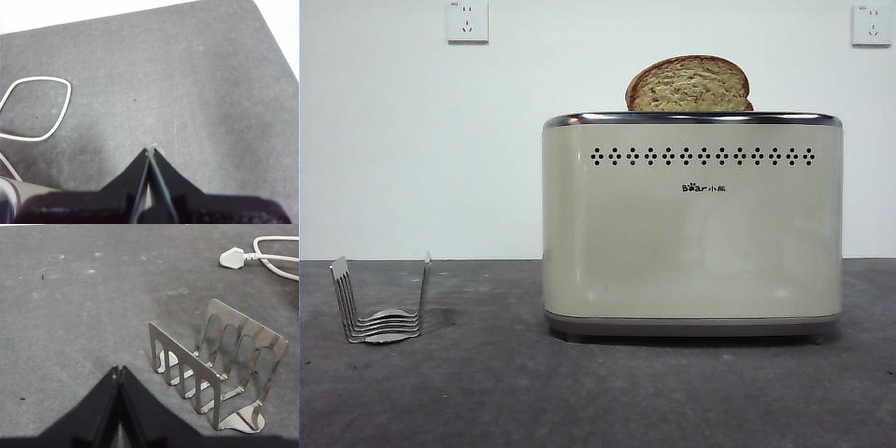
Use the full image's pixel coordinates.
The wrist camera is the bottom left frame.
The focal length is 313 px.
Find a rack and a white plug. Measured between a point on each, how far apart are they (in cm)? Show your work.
Rack: at (217, 362), depth ≈ 31.7 cm
White plug: at (232, 257), depth ≈ 50.5 cm
Difference in the image plane ≈ 16.3 cm
Depth difference = 50.5 − 31.7 = 18.8 cm
Total distance = √(difference in the image plane² + depth difference²) = √(16.3² + 18.8²) = 24.9 cm
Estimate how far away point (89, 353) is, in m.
0.328
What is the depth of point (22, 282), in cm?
46.4
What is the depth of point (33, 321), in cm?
37.7
